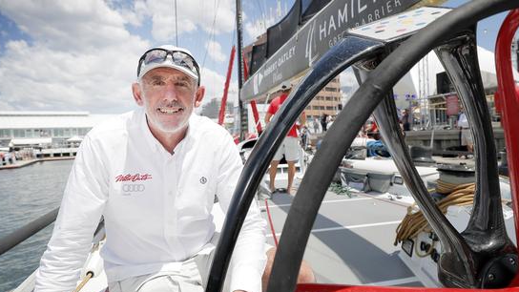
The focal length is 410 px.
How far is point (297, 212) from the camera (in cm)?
47.0
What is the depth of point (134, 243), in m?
1.164
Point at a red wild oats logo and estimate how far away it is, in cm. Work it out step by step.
Position in the image: (133, 177)
Opposite edges: (115, 178), (152, 177)
Size in the image = sqrt((152 - 115)**2 + (178 - 177)**2) = 37 px
Actual size ~ 10.2 cm
Depth = focal length * actual size / size in the image = 410 * 10.2 / 37 = 113.0 cm
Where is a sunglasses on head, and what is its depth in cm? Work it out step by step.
Position in the image: (173, 56)
Opposite edges: (141, 55), (197, 63)
Size in the image = sqrt((197 - 141)**2 + (63 - 55)**2) = 57 px
Actual size ~ 16.5 cm
Depth = focal length * actual size / size in the image = 410 * 16.5 / 57 = 118.7 cm
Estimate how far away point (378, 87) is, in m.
0.485
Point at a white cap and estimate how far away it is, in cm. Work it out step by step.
Position in the image: (169, 62)
Opposite edges: (143, 65), (197, 63)
Size in the image = sqrt((197 - 143)**2 + (65 - 63)**2) = 54 px
Actual size ~ 15.5 cm
Depth = focal length * actual size / size in the image = 410 * 15.5 / 54 = 117.7 cm
